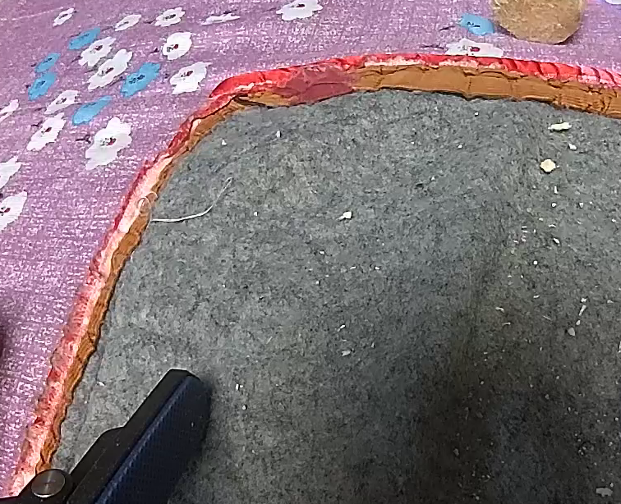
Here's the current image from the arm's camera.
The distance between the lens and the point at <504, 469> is 9.7 centimeters.
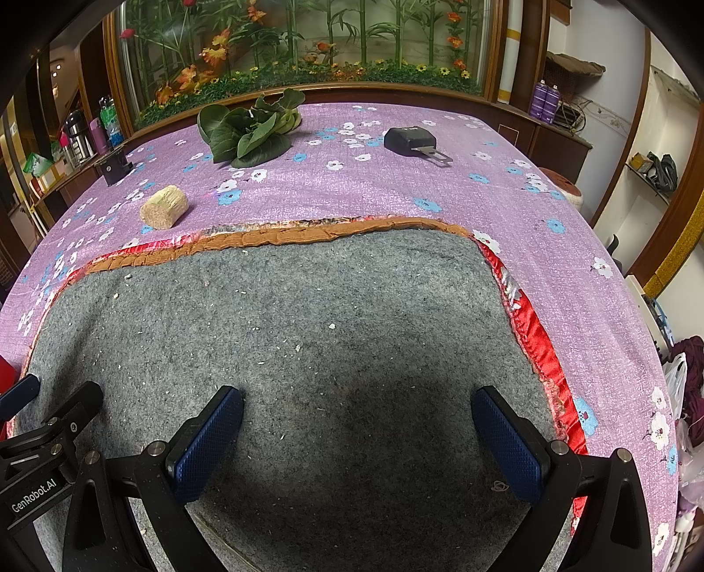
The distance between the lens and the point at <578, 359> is 12.0 centimeters.
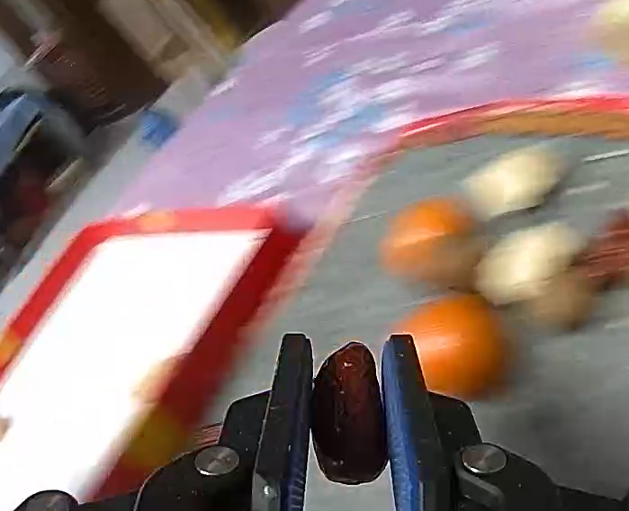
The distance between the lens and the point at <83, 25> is 338.5 centimeters.
